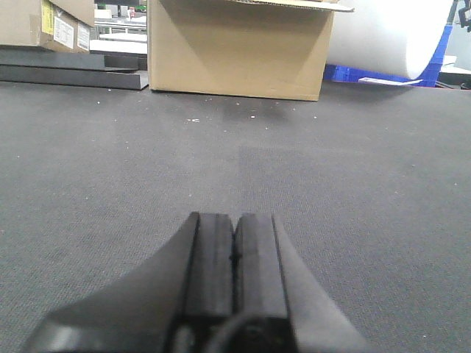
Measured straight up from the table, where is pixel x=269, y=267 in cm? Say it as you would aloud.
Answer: fifteen centimetres
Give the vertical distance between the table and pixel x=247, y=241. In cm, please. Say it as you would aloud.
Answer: fifteen centimetres
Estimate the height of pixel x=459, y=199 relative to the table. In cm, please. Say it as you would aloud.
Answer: zero centimetres
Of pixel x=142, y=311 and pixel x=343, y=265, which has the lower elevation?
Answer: pixel x=343, y=265
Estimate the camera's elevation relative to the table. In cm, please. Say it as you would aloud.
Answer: twenty-one centimetres
